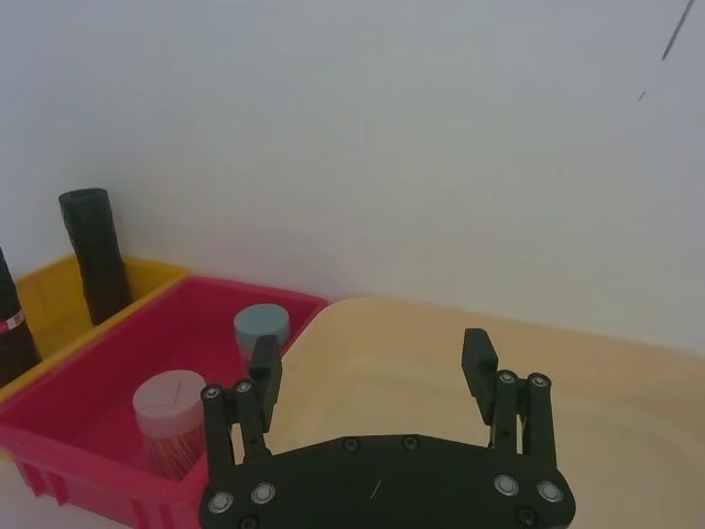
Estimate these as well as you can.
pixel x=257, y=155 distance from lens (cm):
42.3
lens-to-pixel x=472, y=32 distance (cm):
31.8
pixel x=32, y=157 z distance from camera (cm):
51.9
